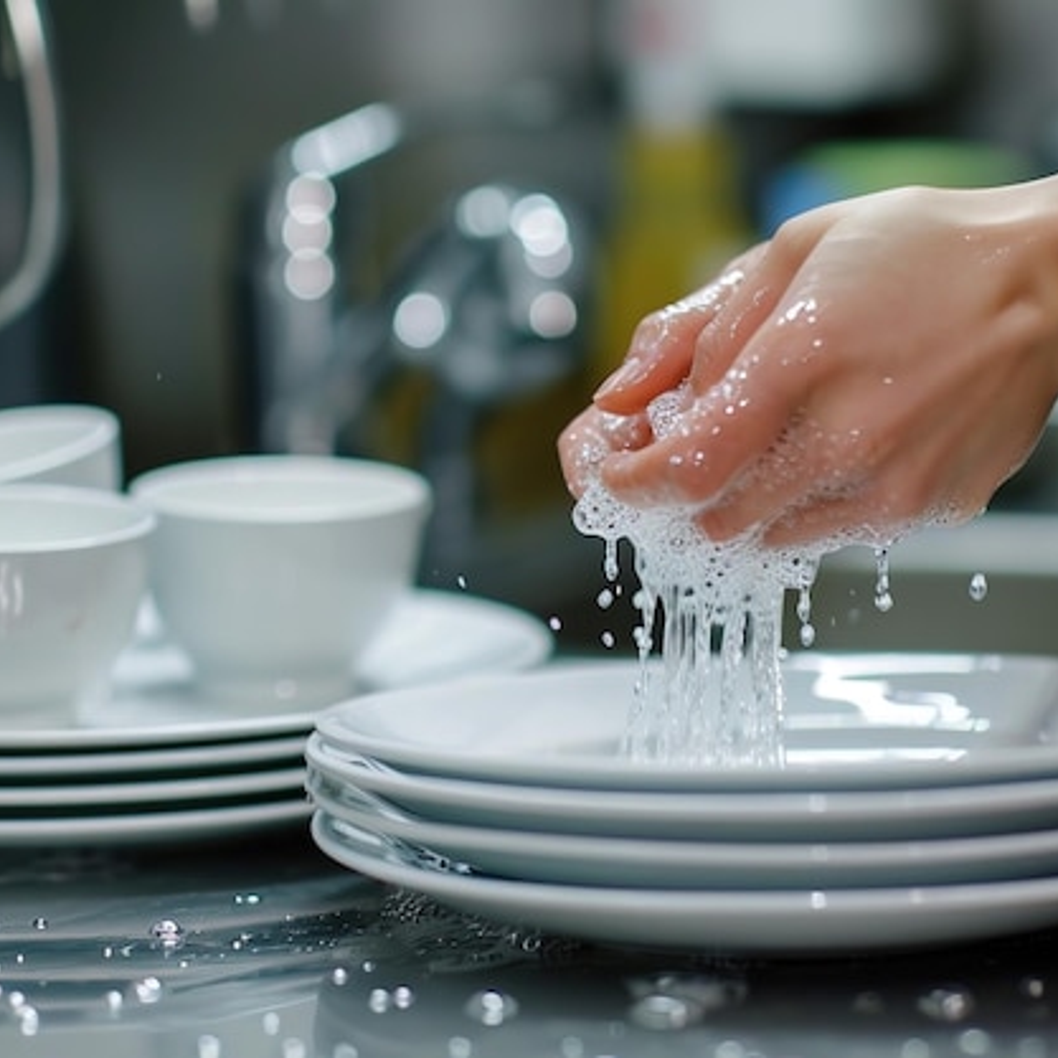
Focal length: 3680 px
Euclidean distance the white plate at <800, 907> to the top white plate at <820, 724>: 20.0 cm
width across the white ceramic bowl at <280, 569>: 8.7 cm
